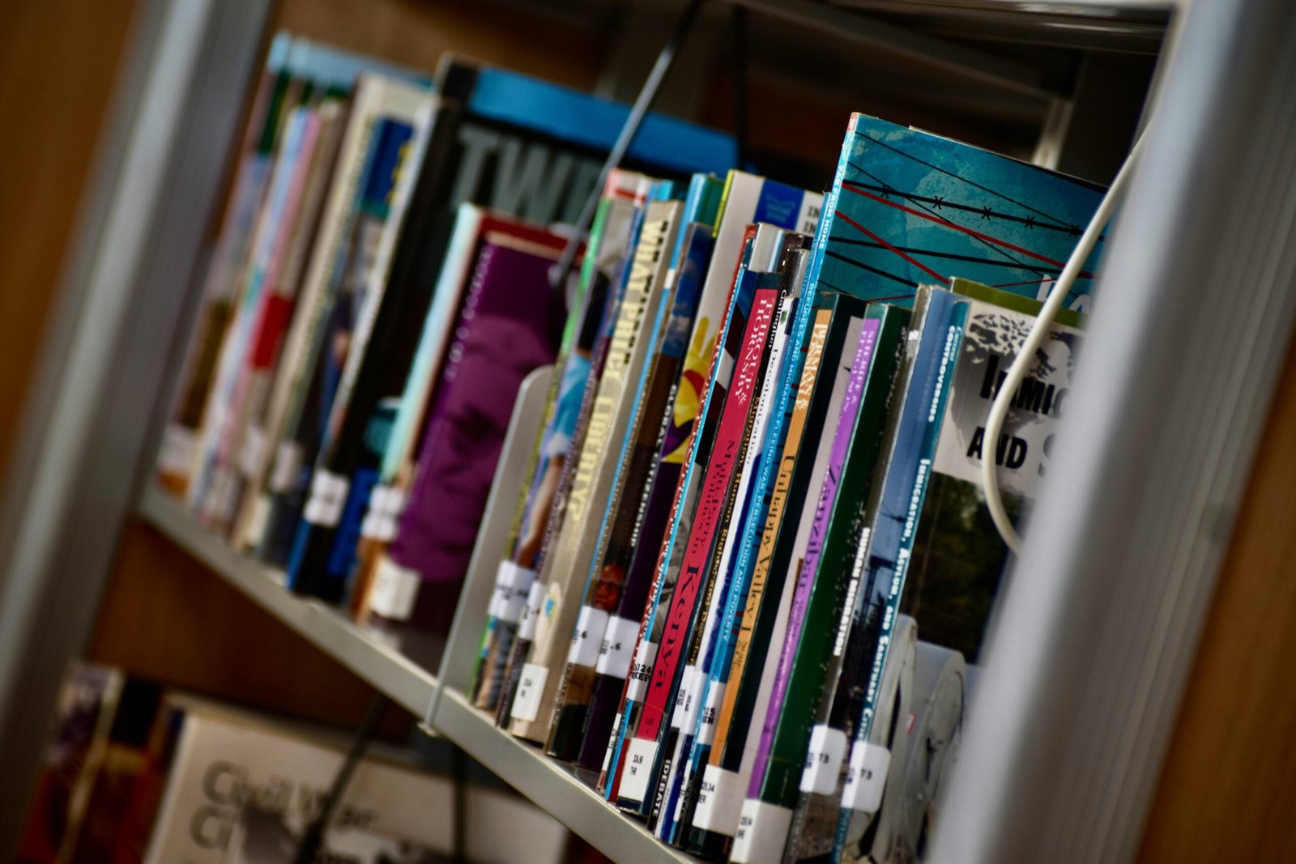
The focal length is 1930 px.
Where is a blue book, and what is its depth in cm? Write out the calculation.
Position in the image: (496, 174)
Opposite edges: (289, 574), (573, 92)
Size in pixels = sqrt((573 - 289)^2 + (574 - 92)^2) = 559 px
Actual size ≈ 32.7 cm
Distance = focal length * actual size / size in pixels = 1930 * 32.7 / 559 = 112.9 cm
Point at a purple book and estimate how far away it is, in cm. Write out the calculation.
Position in the image: (475, 417)
Opposite edges: (412, 623), (525, 246)
Size in pixels = sqrt((525 - 412)^2 + (623 - 246)^2) = 394 px
Actual size ≈ 21.5 cm
Distance = focal length * actual size / size in pixels = 1930 * 21.5 / 394 = 105.3 cm
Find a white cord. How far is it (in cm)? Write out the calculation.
Position in the image: (1036, 341)
Opposite edges: (997, 527), (1140, 135)
Size in pixels = sqrt((1140 - 997)^2 + (527 - 135)^2) = 417 px
Actual size ≈ 16.0 cm
Distance = focal length * actual size / size in pixels = 1930 * 16.0 / 417 = 74.1 cm
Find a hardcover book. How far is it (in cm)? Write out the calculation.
Position in the image: (695, 420)
Opposite edges: (602, 788), (757, 176)
Size in pixels = sqrt((757 - 602)^2 + (788 - 176)^2) = 631 px
Actual size ≈ 28.0 cm
Distance = focal length * actual size / size in pixels = 1930 * 28.0 / 631 = 85.6 cm
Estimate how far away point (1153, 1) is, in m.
0.789
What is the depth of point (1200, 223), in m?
0.634
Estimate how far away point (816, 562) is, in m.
0.750
